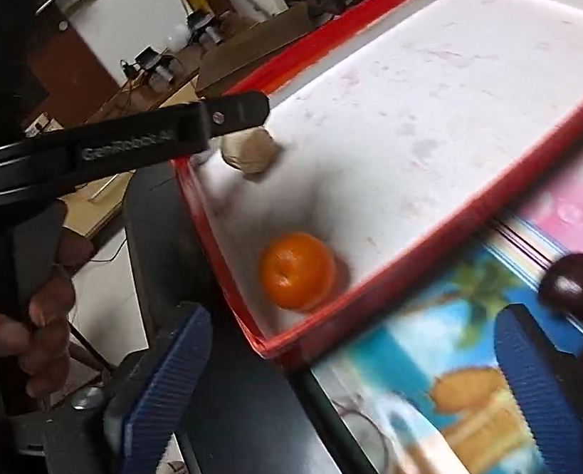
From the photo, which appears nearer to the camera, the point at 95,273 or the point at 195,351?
the point at 195,351

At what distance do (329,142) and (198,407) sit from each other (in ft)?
0.563

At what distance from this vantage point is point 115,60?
182.5 cm

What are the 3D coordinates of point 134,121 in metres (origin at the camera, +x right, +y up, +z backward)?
(-0.054, 0.038, -0.139)

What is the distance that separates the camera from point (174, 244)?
0.934 feet

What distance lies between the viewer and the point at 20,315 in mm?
157

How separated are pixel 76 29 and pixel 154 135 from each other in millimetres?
1999

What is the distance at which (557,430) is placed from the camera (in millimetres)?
71

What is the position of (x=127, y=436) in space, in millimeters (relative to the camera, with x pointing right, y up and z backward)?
(-32, -38, -74)

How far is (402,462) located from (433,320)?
0.200 feet

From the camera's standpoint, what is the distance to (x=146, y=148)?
0.470 ft

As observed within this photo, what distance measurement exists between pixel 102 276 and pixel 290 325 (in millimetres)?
1746

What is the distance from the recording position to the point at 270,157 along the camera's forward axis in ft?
0.916

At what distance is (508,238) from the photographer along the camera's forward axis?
17.6 centimetres

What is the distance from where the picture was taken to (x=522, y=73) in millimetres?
221

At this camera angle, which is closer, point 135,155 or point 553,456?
point 553,456

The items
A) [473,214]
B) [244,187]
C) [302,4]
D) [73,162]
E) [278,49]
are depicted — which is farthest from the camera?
[302,4]

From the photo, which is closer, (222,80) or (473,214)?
(473,214)

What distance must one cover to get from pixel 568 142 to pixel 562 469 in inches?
6.22

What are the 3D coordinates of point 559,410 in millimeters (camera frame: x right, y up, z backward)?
(52, -37, -72)

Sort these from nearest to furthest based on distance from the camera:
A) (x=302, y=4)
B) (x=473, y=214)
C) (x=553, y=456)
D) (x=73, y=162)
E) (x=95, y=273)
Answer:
(x=553, y=456) < (x=73, y=162) < (x=473, y=214) < (x=302, y=4) < (x=95, y=273)

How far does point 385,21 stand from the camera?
31.5 cm

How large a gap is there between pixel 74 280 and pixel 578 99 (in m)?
2.047
